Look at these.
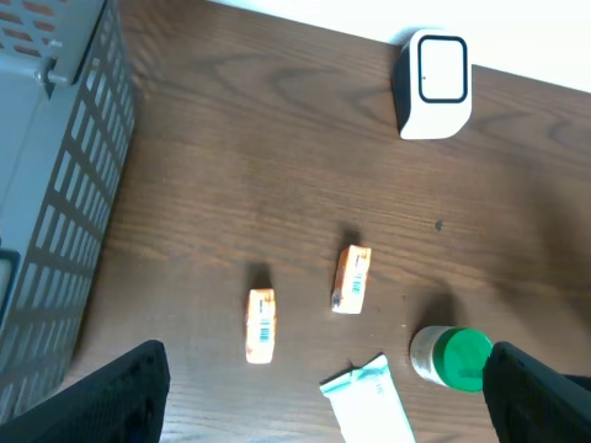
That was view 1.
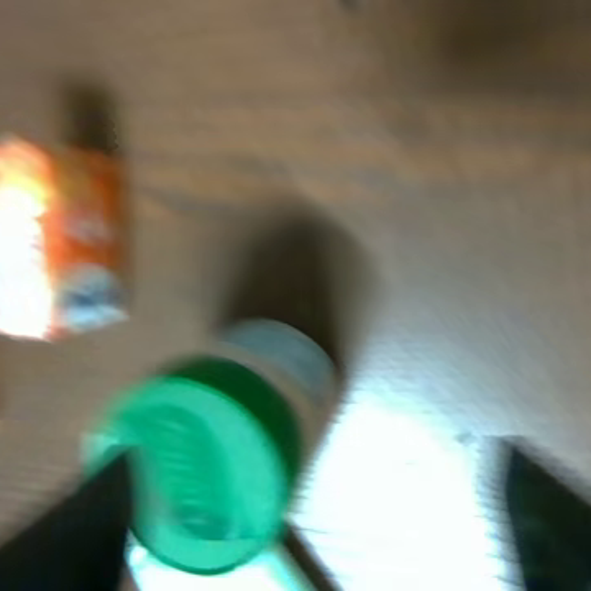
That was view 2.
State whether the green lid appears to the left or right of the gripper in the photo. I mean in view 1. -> right
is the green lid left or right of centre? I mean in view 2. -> left
